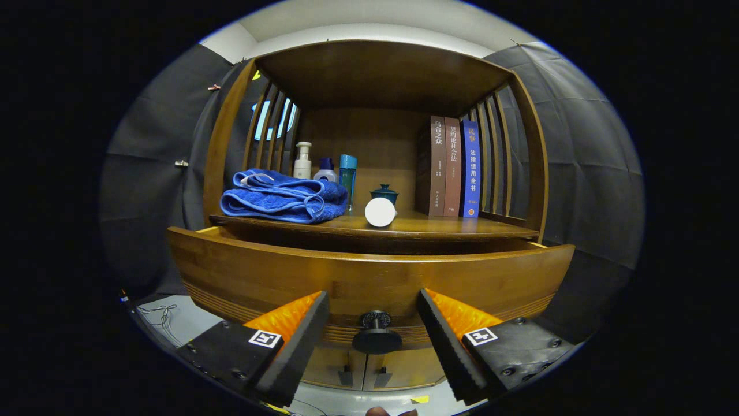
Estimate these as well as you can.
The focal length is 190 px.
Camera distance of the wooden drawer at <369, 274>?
14.3 centimetres
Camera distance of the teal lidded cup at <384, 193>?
44.0 centimetres
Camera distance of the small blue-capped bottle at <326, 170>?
44.1 centimetres
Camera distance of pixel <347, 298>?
14.4 centimetres
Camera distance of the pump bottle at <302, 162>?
42.0 centimetres
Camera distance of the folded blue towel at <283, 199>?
22.8 centimetres
